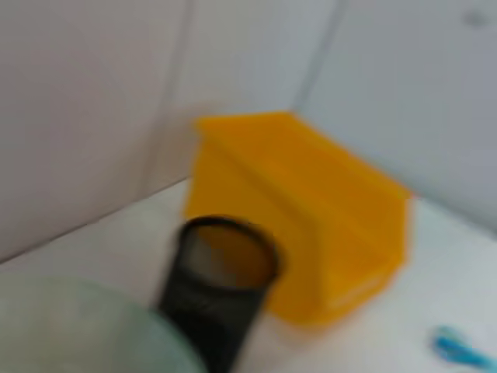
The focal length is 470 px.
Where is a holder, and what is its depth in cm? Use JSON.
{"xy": [221, 287], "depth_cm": 30.3}
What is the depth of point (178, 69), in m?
0.502
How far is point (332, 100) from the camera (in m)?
0.826
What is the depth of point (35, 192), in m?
0.414
